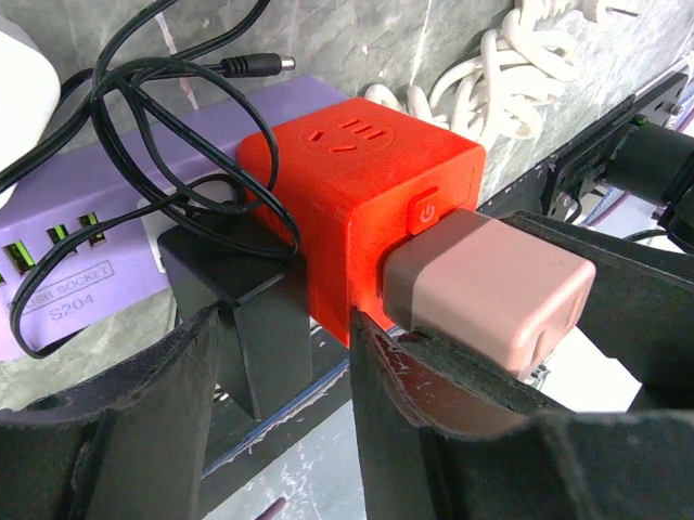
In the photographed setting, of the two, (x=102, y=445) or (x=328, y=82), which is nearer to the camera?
(x=102, y=445)

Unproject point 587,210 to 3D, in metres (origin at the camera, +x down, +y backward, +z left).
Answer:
(-0.050, -0.498, -0.243)

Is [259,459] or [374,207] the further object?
[259,459]

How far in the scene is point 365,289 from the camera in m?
0.14

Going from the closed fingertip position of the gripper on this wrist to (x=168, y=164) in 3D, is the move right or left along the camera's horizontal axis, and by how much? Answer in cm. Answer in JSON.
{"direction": "left", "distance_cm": 3.8}

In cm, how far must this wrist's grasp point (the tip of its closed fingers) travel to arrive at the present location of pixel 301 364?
2.8

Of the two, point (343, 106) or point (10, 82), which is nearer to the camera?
point (10, 82)

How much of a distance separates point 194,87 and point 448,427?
0.503 ft

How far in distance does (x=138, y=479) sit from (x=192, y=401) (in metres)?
0.04

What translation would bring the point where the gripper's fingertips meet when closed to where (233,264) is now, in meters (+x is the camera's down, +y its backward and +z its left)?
(-0.017, 0.007, 0.015)

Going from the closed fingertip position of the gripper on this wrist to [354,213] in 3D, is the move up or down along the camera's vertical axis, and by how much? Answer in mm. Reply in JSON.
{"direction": "up", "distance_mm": 31}

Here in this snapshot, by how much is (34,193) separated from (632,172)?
0.47m

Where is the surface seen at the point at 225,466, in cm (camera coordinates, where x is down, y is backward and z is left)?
(14.8, -32.7, 8.8)

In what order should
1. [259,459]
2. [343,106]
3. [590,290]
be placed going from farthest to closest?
[259,459], [343,106], [590,290]

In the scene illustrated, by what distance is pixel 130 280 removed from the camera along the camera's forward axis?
0.518 feet

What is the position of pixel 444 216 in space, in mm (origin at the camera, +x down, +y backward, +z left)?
(-14, -151, -30)

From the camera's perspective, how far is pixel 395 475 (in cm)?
7.4

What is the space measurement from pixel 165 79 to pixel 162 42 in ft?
0.04

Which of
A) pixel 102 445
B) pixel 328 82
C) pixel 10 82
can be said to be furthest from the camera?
pixel 328 82

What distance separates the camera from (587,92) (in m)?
0.38

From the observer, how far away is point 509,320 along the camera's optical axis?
4.54 inches

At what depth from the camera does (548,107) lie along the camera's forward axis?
0.35m

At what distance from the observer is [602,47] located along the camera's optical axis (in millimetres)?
356

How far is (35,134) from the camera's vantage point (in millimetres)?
115

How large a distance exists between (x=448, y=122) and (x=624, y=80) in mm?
228

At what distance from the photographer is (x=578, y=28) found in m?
0.32
